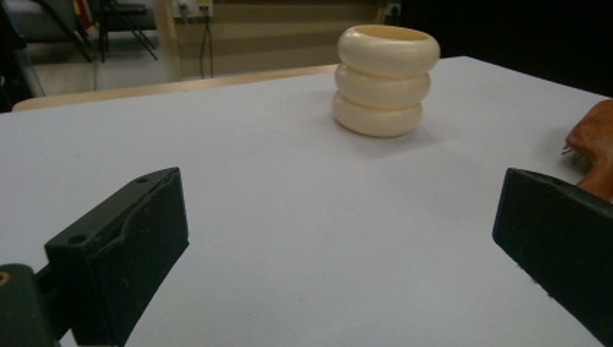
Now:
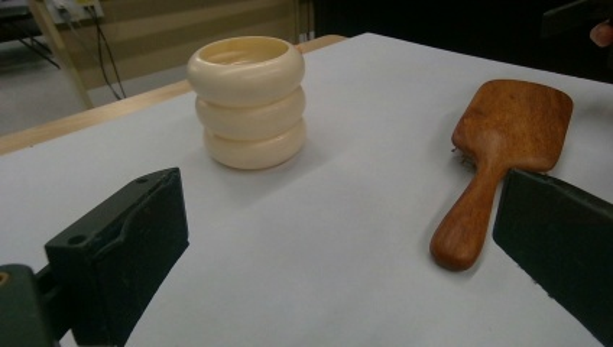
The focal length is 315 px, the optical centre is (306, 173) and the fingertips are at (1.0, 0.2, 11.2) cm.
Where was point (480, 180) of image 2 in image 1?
[600, 172]
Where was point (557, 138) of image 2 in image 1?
out of view
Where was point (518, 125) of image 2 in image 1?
out of view
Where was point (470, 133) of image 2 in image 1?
[588, 136]
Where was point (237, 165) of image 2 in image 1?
[359, 129]
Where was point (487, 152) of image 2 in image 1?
[608, 152]
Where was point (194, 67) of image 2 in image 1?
[348, 37]
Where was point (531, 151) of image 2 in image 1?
out of view
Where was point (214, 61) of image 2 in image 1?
[366, 34]
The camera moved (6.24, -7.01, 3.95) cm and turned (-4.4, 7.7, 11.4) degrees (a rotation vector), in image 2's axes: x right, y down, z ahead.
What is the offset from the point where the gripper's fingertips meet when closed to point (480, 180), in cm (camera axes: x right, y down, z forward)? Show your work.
Match in image 1: (600, 172)
Lens distortion: small
Corrected for the turn = (600, 172) rotated by (4.4, -7.7, -11.4) degrees = (524, 100)
Shift in y = 100 − 180 = -80 px
Pixels from centre = 100 − 173 = -73 px
Depth = (focal length × move down − pixels from centre × move ahead) / shift = (315 × (-7.01) − (-73) × 3.95) / (-80) = (-2208.15 − (-288.35)) / (-80) = -1919.8 / (-80) = 24.0 cm
Right of the camera = (x − centre x) × depth / focal length = (480 − 306) × 24.0 / 315 = 13.3 cm
Down from the camera = (y − centre y) × depth / focal length = (180 − 173) × 24.0 / 315 = 0.5 cm
From the fingertips = (right, down, depth) − fingertips = (13.3, 0.5, 24.0) − (1.0, 0.2, 11.2) = (12.3, 0.3, 12.8) cm
Is that point where the fingertips would close? no
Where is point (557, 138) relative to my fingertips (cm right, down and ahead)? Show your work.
Match in image 1: out of view, so can't triangulate
Depth by eye ≈ 26.4 cm
Right of the camera ≈ 21.3 cm
Down from the camera ≈ -3.0 cm
From the fingertips = (right, down, depth) − fingertips = (21.3, -3.0, 26.4) − (1.0, 0.2, 11.2) = (20.3, -3.2, 15.2) cm
Is that point where the fingertips would close? no
